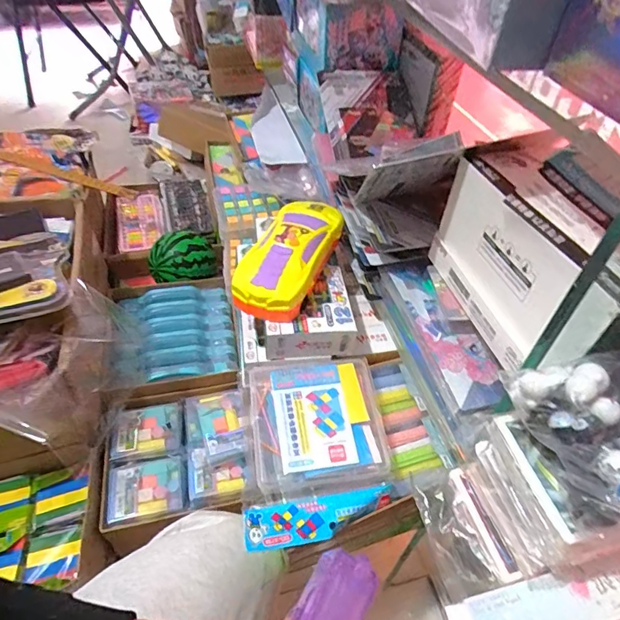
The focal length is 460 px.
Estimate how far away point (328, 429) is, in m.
0.499
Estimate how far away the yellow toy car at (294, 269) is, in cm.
58.7
